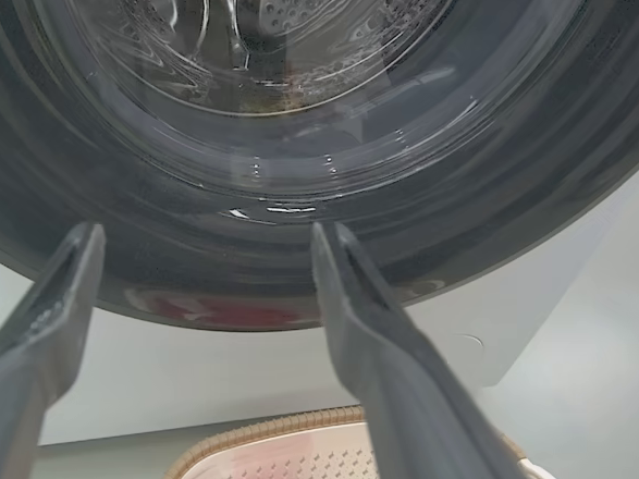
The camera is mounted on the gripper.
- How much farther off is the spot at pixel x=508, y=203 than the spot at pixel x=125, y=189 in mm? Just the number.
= 75
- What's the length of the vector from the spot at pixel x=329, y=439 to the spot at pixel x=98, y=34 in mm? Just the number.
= 373
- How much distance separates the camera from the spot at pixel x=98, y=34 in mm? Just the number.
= 279
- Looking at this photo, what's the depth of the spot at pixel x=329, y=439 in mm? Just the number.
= 474
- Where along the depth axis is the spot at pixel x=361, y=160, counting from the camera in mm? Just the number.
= 372
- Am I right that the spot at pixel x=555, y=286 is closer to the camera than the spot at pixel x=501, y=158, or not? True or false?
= false
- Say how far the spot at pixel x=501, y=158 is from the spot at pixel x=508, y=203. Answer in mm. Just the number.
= 33
